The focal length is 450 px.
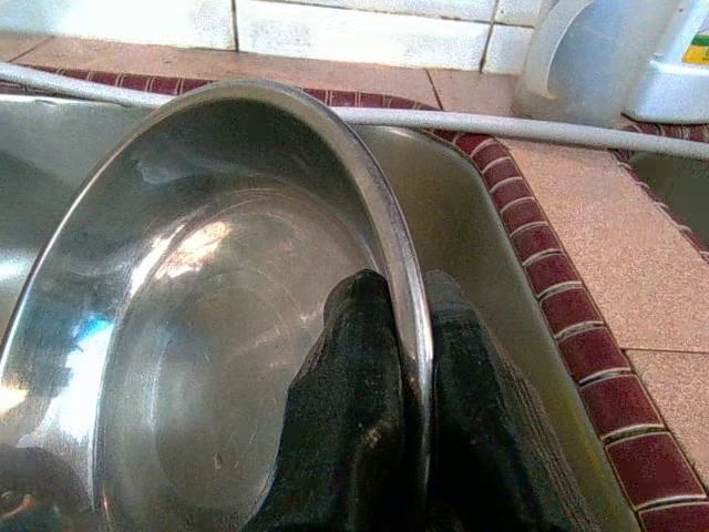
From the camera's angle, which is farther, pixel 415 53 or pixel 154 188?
pixel 415 53

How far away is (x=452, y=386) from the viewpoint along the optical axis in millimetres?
62

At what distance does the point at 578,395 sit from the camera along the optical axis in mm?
138

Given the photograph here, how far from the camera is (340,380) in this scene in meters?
0.061

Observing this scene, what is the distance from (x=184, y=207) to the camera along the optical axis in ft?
0.544

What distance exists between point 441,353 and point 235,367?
92 millimetres

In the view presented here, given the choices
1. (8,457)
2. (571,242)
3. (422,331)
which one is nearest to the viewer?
(422,331)

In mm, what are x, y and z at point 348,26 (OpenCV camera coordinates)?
(-5, -170, 317)

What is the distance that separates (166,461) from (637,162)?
0.957 feet

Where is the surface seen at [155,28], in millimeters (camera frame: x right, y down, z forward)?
(-141, -165, 312)

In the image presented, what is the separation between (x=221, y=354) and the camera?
0.147m

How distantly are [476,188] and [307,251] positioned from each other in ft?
0.428

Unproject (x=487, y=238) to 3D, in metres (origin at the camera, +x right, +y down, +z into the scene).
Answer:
(0.062, -0.011, 0.208)

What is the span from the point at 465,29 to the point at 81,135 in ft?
0.886

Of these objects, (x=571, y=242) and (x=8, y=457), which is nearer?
(x=8, y=457)

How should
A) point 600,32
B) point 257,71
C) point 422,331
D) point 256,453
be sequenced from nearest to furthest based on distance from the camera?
1. point 422,331
2. point 256,453
3. point 600,32
4. point 257,71

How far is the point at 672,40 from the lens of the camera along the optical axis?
0.847 feet

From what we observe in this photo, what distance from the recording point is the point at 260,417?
0.412ft

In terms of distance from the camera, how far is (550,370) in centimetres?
15.0

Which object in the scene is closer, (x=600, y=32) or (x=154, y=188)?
(x=154, y=188)

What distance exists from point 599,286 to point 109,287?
19.2 cm

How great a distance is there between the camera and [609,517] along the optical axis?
11.6cm
